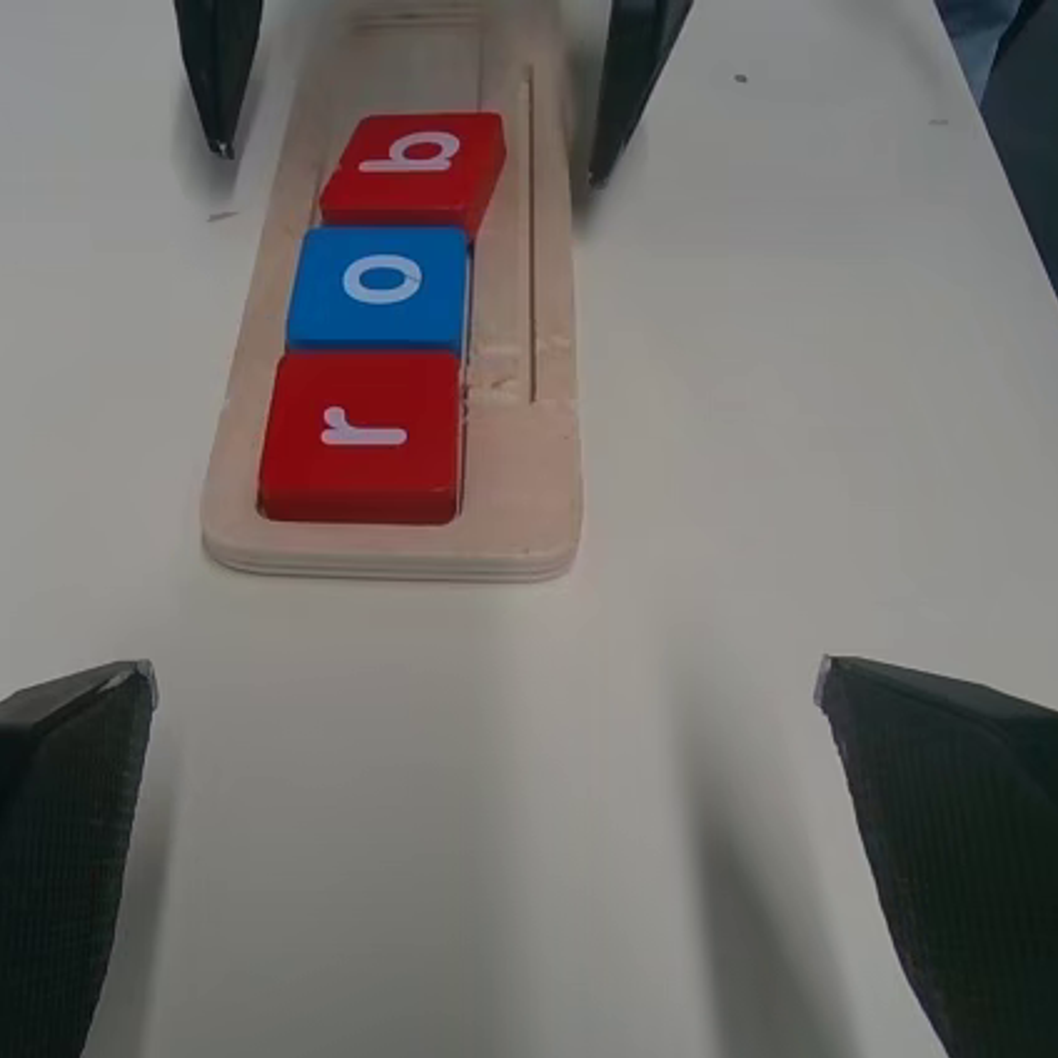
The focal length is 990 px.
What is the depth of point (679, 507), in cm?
16.1
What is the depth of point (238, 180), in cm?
21.2
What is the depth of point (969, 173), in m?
0.206
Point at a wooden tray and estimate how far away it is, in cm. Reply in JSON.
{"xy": [412, 56], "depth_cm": 23.2}
